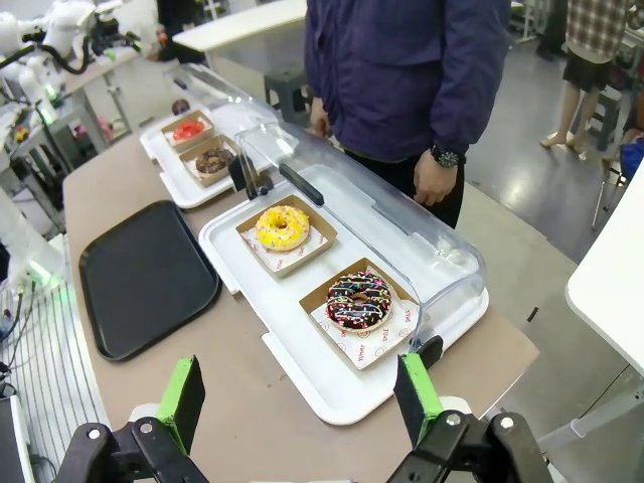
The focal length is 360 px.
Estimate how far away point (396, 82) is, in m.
0.606
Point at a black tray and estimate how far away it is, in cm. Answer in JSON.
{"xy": [148, 279], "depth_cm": 63.9}
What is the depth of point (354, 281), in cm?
52.8
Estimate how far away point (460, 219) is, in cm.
175.3
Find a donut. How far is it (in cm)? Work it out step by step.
Location: (358, 299)
Edges: (326, 302), (390, 302)
Size in pixels = 390 - 326 = 64 px
Actual size ≈ 9.1 cm
Depth = focal length × actual size / size in pixels = 360 × 9.1 / 64 = 51.2 cm
